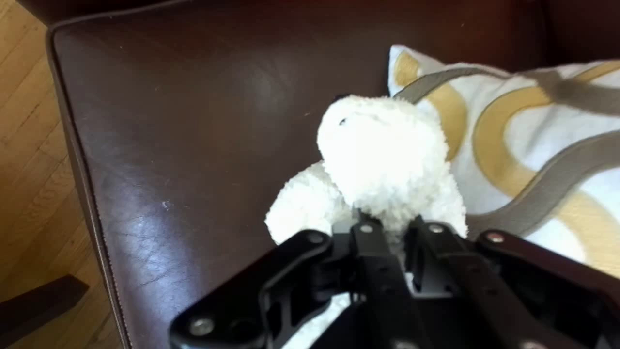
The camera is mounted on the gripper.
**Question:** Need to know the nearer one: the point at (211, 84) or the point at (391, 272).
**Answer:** point at (391, 272)

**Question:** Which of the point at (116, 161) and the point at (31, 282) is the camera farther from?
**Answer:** point at (31, 282)

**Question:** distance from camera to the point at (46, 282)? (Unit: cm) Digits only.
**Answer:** 74

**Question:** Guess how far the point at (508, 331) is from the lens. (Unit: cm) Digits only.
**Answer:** 7

